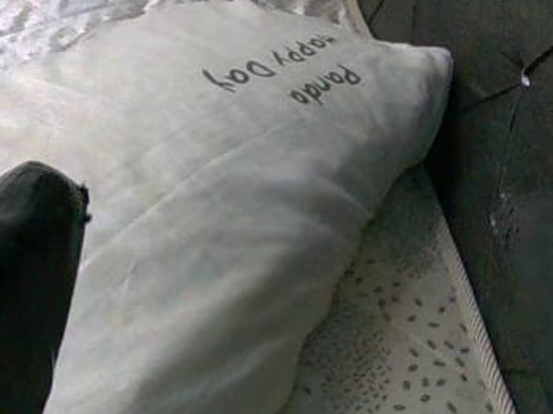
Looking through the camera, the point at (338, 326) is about 51 centimeters away.
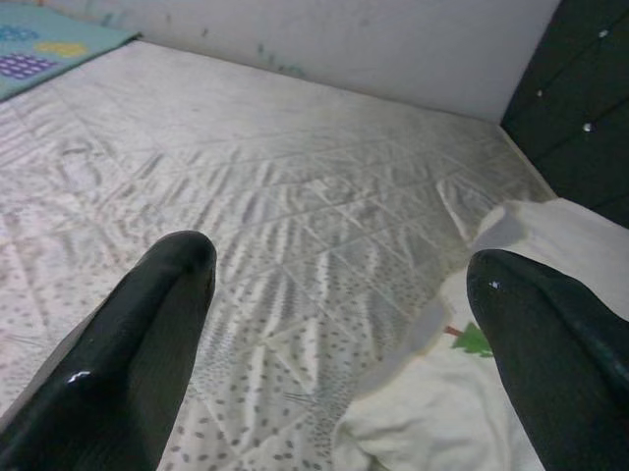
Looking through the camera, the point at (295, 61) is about 124 centimeters away.
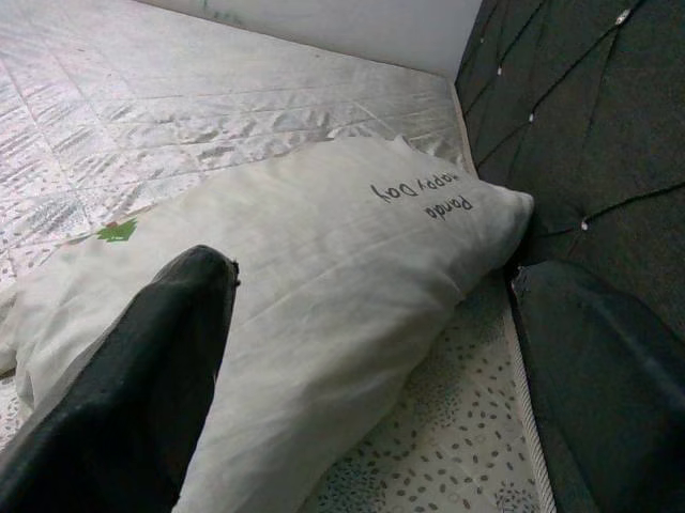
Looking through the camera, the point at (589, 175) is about 48 centimeters away.
